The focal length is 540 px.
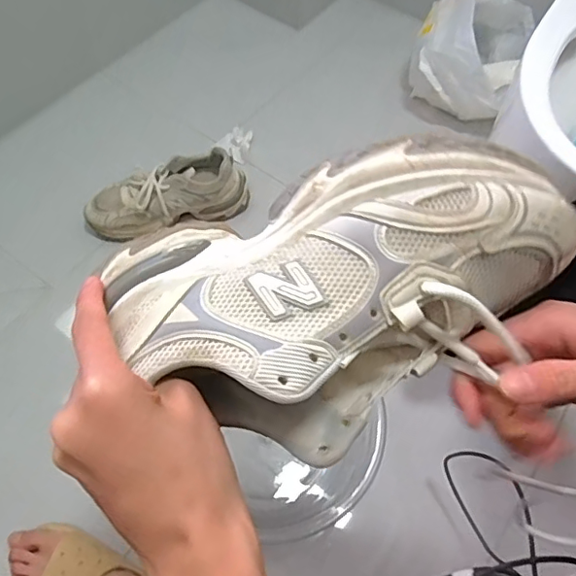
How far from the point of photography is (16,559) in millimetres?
717

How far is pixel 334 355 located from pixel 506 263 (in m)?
0.106

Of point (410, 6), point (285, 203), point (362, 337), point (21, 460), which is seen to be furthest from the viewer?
point (410, 6)

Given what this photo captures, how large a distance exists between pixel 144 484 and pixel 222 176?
778 mm

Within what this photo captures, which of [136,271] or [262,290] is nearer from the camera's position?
[262,290]

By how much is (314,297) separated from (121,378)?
10.3cm

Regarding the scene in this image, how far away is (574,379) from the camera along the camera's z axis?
0.889 feet

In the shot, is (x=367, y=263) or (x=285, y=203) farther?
(x=285, y=203)

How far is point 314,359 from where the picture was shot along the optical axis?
274 millimetres

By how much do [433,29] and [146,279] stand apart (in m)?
0.974

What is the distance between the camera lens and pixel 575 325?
291mm

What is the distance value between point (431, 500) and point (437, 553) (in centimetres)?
7.6

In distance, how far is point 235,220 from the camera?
1.052m

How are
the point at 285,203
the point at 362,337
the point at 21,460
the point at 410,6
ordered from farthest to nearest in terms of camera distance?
the point at 410,6, the point at 21,460, the point at 285,203, the point at 362,337

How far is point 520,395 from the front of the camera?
0.888 ft

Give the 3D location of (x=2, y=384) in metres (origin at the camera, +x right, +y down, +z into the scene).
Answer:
(-0.468, 0.158, 0.892)

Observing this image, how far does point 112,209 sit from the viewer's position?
96.5 cm

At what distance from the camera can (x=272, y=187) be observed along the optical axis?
3.495 feet

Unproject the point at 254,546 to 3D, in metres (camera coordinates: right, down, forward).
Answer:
(-0.016, 0.123, 0.257)

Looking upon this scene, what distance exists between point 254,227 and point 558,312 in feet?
2.615

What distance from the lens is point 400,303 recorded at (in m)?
0.281

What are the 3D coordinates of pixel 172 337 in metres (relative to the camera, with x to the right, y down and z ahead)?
(-0.061, 0.026, 0.287)

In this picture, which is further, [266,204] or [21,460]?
[266,204]
